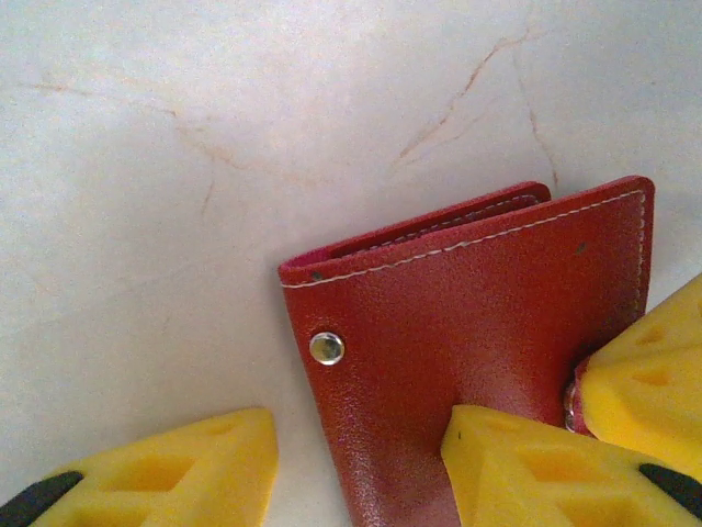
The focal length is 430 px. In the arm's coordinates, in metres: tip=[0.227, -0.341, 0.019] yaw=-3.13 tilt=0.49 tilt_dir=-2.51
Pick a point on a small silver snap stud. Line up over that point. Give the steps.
Small silver snap stud: at (326, 349)
Going straight down, the gripper lands at: (358, 423)
Gap right in the picture ≈ -0.010 m
Gap up in the picture ≈ 0.021 m
Picture right, in the arm's axes = (cos(yaw), sin(yaw)) = (cos(-3.13), sin(-3.13)) = (-1.000, -0.012)
Picture up, in the arm's axes = (-sin(yaw), cos(yaw)) = (0.012, -1.000)
Move = gap right * picture right + gap up * picture up = -0.010 * (-1.000, -0.012) + 0.021 * (0.012, -1.000) = (0.010, -0.021) m
New position = tip + move = (0.227, -0.341) + (0.010, -0.021) = (0.237, -0.362) m
Length of the move = sqrt(0.010^2 + (-0.021)^2) = 0.023 m
Lined up before moving (within 0.02 m)? 0.023 >= 0.02, so no
